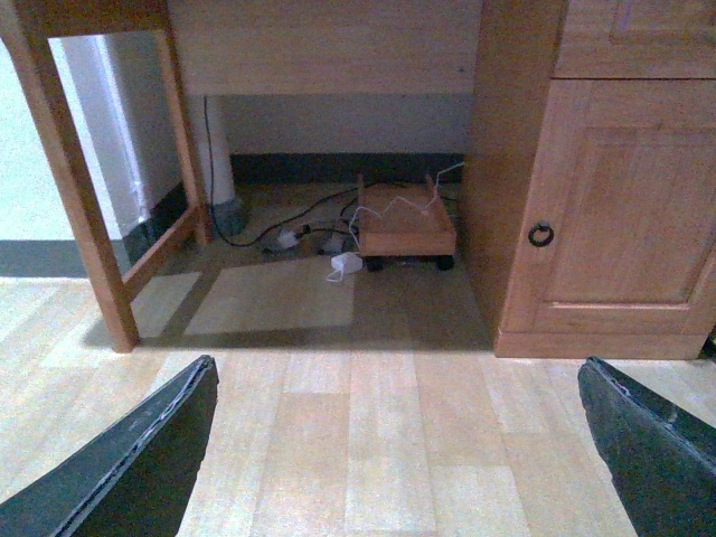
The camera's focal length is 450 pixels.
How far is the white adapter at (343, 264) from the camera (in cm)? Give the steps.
True size ≈ 8.8 cm
Opposite edges: (330, 273), (358, 256)
Size in the image = √((358 − 330)² + (273 − 256)²) = 33 px
Depth = focal length × true size ÷ size in the image = 450 × 8.8 ÷ 33 = 120.0 cm
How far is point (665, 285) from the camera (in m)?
0.823
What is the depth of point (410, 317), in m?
1.020
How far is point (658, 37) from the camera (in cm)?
61.9
